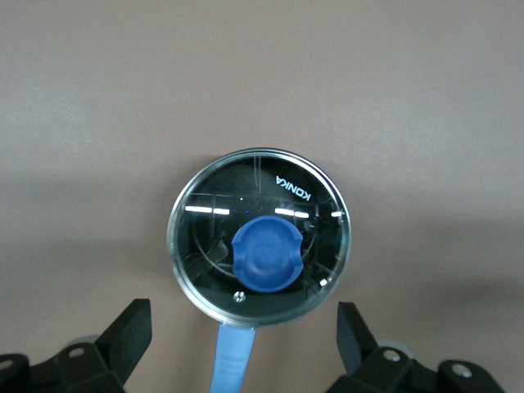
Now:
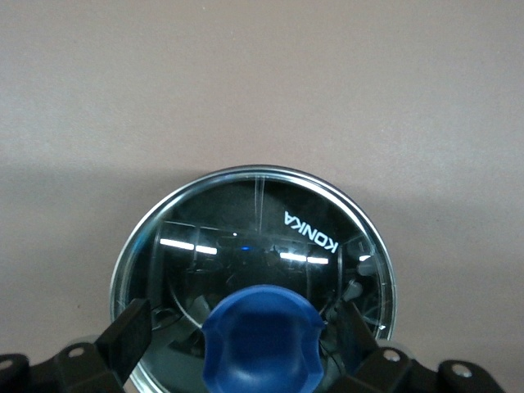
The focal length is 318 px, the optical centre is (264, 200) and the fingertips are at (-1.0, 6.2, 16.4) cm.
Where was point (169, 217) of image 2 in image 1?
[194, 190]
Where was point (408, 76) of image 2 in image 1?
[360, 79]
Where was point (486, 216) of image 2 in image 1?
[421, 179]
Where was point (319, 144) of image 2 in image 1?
[298, 132]
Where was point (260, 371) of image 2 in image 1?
[266, 267]
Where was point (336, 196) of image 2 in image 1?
[309, 166]
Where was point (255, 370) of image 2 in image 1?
[263, 267]
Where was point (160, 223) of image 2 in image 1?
[189, 194]
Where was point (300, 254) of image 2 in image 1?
[288, 208]
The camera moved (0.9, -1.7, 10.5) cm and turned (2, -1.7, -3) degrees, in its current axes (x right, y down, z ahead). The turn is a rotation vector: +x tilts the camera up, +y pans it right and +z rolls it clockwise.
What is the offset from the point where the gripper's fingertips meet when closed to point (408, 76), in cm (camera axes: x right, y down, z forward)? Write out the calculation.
Match in image 1: (360, 79)
Lens distortion: small
Without the rotation = (360, 79) rotated by (-2, 1.7, 3) degrees = (375, 96)
Shift in x = 375 - 408 = -33 px
Pixels from centre = 375 - 264 = 111 px
Depth = (focal length * move right - pixels from centre * move ahead) / shift = (318 * 0.9 - 111 * 10.5) / (-33) = (286.2 - 1165.5) / (-33) = -879.3 / (-33) = 26.6 cm
Right of the camera = (x - centre x) * depth / focal length = (408 - 264) * 26.6 / 318 = 12.0 cm
Down from the camera = (y - centre y) * depth / focal length = (76 - 200) * 26.6 / 318 = -10.4 cm
Offset = (right, down, depth) - fingertips = (12.0, -10.4, 26.6) - (-1.0, 6.2, 16.4) = (13.0, -16.6, 10.2) cm
Between the fingers? no
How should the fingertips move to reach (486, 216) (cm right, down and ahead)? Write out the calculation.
Match in image 1: (421, 179)
Lens distortion: small
Without the rotation = (421, 179) rotated by (-2, 1.7, 3) degrees = (433, 198)
Shift in x = 433 - 486 = -53 px
Pixels from centre = 433 - 264 = 169 px
Depth = (focal length * move right - pixels from centre * move ahead) / shift = (318 * 0.9 - 169 * 10.5) / (-53) = (286.2 - 1774.5) / (-53) = -1488.3 / (-53) = 28.1 cm
Right of the camera: about 19.8 cm
Down from the camera: about 1.5 cm
Offset = (right, down, depth) - fingertips = (19.8, 1.5, 28.1) - (-1.0, 6.2, 16.4) = (20.8, -4.7, 11.7) cm
Between the fingers? no
